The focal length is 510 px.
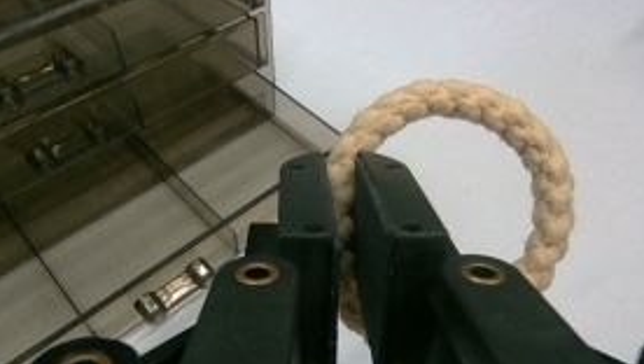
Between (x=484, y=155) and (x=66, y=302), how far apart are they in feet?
0.76

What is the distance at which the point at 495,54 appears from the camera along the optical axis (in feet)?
1.20

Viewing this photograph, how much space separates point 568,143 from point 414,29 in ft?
0.47

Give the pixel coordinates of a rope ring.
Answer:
(460, 178)

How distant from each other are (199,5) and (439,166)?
5.93 inches

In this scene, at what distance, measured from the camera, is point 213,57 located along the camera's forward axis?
25.2cm

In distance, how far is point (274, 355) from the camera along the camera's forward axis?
0.193ft

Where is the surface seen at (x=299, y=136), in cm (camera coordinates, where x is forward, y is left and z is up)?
(29.2, 1.3, 2.5)

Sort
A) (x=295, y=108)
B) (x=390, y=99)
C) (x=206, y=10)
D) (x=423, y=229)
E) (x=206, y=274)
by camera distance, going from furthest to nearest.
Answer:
(x=295, y=108), (x=206, y=10), (x=206, y=274), (x=390, y=99), (x=423, y=229)

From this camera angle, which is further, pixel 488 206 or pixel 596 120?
pixel 596 120

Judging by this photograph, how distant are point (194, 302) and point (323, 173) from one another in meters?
0.14

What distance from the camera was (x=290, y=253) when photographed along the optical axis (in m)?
0.08

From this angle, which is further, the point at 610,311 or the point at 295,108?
the point at 295,108

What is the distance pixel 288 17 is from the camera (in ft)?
1.29

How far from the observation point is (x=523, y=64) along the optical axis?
0.36m

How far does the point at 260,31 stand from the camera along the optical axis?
26.5 cm

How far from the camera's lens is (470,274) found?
7.7 cm

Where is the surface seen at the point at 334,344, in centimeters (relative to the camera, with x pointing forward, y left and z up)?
(8.6, -0.2, -2.8)
